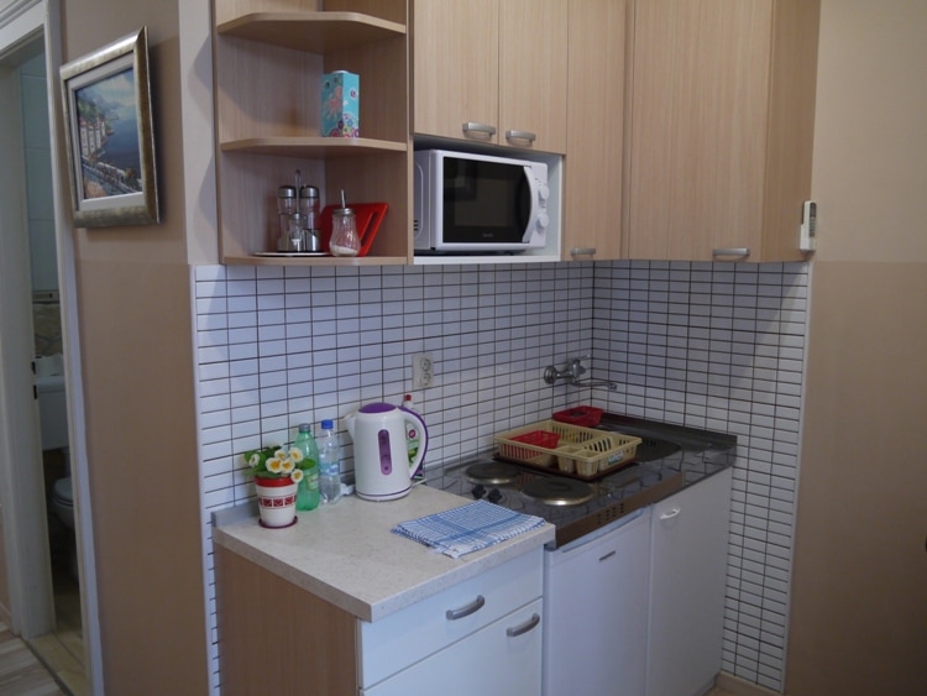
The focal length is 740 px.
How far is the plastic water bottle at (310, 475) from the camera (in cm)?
188.2
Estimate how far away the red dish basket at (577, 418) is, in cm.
271.1
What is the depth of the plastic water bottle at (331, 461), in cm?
194.3
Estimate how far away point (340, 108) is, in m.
1.664
